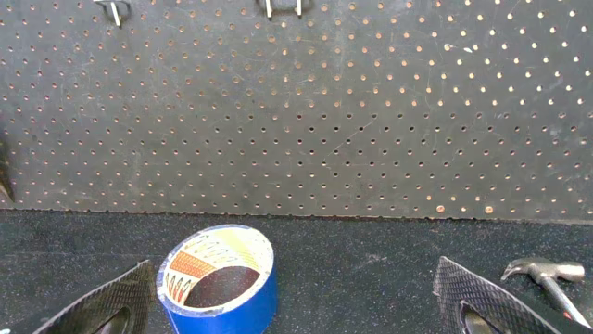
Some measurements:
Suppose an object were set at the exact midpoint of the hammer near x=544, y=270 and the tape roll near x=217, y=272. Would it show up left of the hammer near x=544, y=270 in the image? yes
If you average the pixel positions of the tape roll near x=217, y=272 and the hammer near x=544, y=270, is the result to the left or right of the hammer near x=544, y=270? left
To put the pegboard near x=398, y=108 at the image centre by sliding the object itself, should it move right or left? left
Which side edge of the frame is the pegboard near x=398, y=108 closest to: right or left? right
